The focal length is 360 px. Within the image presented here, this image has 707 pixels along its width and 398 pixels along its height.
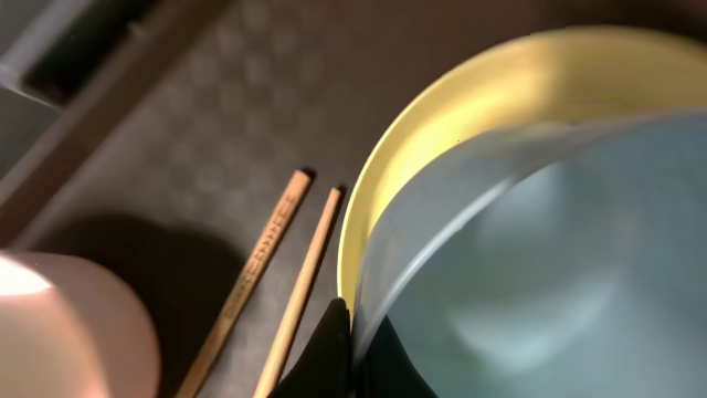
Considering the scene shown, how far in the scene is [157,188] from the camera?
0.168 m

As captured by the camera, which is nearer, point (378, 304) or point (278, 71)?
point (378, 304)

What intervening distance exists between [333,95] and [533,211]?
3.85 inches

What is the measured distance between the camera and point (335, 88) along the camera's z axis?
0.162 meters

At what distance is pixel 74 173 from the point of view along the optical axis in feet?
0.558

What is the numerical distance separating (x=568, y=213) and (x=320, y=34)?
130mm

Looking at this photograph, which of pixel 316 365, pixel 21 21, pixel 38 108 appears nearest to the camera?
pixel 316 365

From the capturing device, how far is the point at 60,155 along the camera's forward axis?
0.167m

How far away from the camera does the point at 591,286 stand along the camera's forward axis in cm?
14.6

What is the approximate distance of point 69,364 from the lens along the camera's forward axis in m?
0.120

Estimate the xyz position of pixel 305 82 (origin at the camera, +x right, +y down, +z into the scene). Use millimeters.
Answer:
(-20, -52, 163)

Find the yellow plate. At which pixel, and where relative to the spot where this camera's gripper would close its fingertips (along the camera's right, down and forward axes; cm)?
(475, 88), offset (5.0, -7.8, 4.8)

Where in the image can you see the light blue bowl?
(530, 254)

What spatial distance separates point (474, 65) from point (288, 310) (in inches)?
5.04

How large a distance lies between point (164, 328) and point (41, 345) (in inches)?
2.10

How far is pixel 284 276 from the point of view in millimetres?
163

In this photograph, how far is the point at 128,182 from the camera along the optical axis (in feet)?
0.554

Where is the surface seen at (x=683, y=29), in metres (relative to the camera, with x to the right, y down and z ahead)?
(0.141, -0.071, 0.151)

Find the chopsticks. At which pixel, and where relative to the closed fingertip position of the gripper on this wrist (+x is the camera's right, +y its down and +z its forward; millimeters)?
[297,296], offset (-23, 9, 65)

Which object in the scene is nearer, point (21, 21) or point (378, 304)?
point (378, 304)

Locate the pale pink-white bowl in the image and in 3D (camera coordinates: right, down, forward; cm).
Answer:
[55, 322], at (-10.1, 4.3, 12.1)
